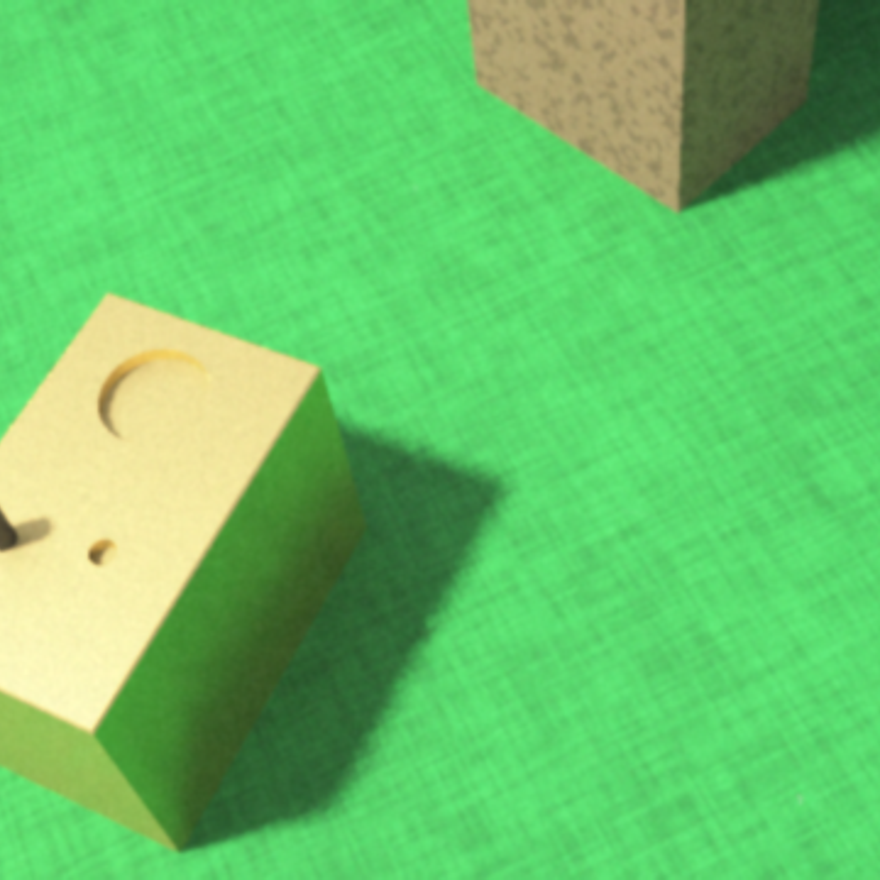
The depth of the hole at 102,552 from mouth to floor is 3 mm.
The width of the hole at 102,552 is 5 mm.
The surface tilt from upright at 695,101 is 0°.
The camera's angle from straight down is 33°.
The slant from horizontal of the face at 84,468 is 0°.
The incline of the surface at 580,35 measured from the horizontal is 90°.
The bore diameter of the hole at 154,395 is 21 mm.
